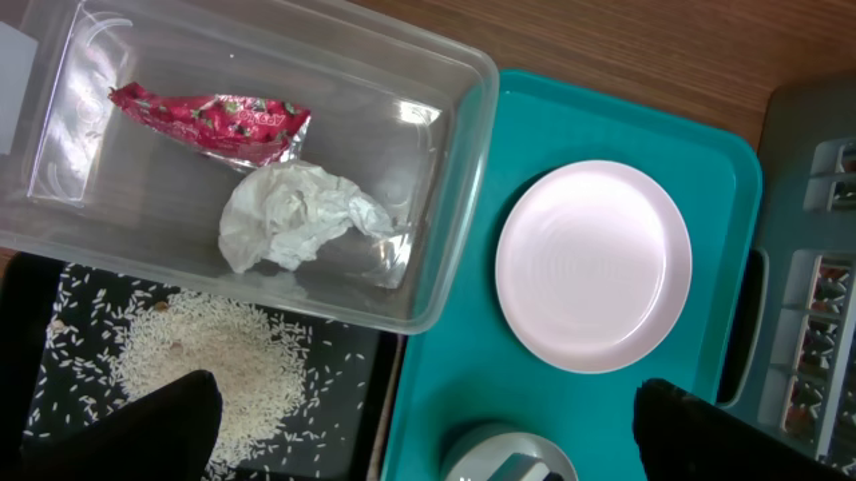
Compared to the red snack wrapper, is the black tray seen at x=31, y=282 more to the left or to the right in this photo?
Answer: left
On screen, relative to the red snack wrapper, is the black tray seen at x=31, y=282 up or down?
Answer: down
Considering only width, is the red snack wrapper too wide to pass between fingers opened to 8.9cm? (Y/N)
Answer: N.
